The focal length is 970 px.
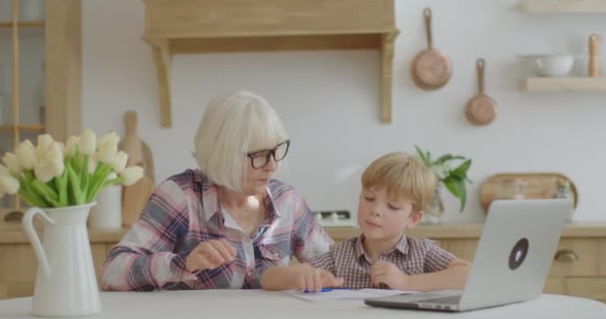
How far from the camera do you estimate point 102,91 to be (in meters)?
3.99

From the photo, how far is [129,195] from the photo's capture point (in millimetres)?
3775

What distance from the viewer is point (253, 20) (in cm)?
362

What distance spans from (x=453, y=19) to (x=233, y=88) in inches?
36.9

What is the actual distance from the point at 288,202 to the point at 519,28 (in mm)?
1839

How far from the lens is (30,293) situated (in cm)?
353

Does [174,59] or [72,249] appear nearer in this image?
[72,249]

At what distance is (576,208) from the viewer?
391 centimetres

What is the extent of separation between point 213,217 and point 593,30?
2196mm

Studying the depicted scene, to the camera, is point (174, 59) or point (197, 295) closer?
point (197, 295)

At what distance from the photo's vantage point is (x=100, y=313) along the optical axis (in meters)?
1.74

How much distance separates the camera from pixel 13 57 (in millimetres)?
3892

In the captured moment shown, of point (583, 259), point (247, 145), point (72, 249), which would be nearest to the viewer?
point (72, 249)

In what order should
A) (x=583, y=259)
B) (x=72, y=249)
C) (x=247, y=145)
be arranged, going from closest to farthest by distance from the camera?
(x=72, y=249), (x=247, y=145), (x=583, y=259)

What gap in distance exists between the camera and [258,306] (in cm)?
180

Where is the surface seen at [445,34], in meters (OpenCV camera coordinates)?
(0.58, -0.51, 3.92)

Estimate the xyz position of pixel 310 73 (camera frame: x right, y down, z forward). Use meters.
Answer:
(0.03, -0.35, 3.93)

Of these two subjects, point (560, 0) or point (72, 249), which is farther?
point (560, 0)

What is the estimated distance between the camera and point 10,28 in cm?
391

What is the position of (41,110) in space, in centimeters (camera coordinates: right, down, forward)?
(-105, -20, 389)

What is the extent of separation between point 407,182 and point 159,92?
1.98m

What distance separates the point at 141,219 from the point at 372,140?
1753 millimetres

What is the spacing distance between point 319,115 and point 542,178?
0.94 metres
